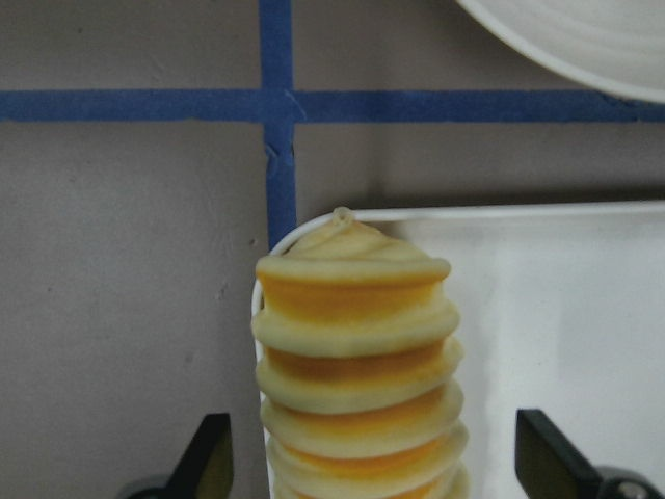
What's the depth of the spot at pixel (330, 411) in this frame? About 13.5 centimetres.
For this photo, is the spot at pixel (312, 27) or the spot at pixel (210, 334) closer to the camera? The spot at pixel (312, 27).
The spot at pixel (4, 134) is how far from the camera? About 16.0 centimetres.
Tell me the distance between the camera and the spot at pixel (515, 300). About 17.2 centimetres.
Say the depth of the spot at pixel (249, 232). About 16.8 centimetres.
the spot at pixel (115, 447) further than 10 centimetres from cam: Yes.
